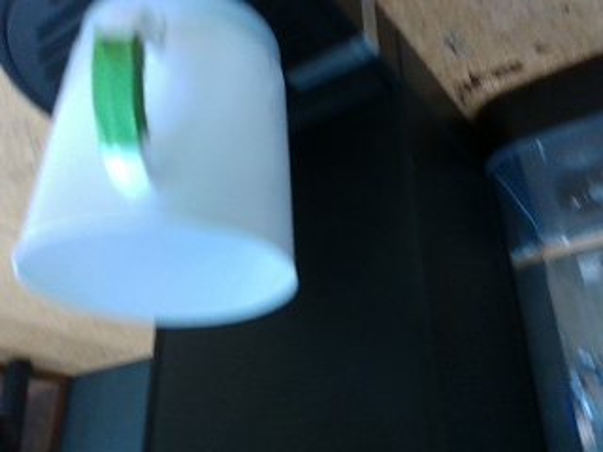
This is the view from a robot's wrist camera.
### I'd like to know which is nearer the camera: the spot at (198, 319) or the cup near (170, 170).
the cup near (170, 170)

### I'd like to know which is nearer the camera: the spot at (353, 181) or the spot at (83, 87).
the spot at (83, 87)

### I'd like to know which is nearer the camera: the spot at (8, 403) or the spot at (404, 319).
the spot at (404, 319)

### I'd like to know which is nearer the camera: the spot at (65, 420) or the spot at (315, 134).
the spot at (315, 134)

